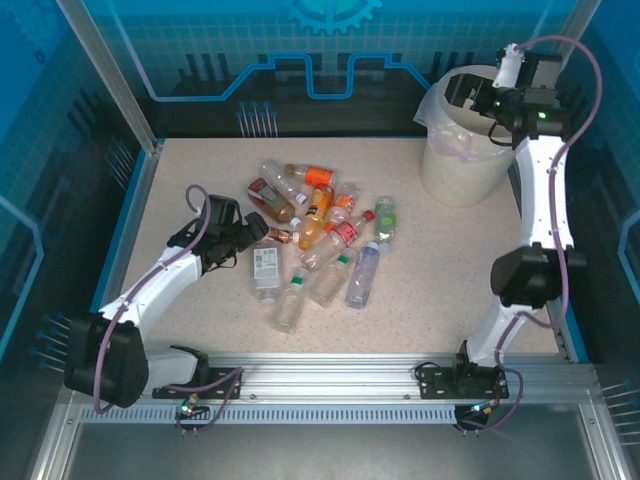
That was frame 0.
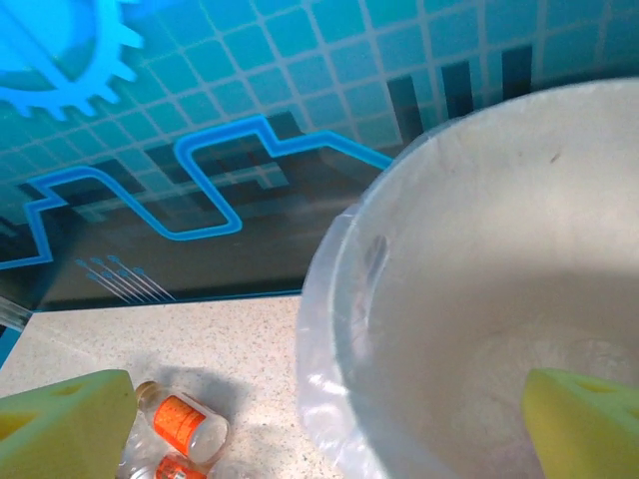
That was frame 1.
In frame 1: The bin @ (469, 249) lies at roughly 30.4 cm from the camera.
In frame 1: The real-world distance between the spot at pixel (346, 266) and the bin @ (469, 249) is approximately 12.9 cm.
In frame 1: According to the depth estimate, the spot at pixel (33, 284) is 73.5 cm from the camera.
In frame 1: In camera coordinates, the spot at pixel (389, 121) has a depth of 34.4 cm.
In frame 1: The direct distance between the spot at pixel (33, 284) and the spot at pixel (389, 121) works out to 74.6 cm.
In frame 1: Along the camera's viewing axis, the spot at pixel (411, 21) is 27.4 cm out.
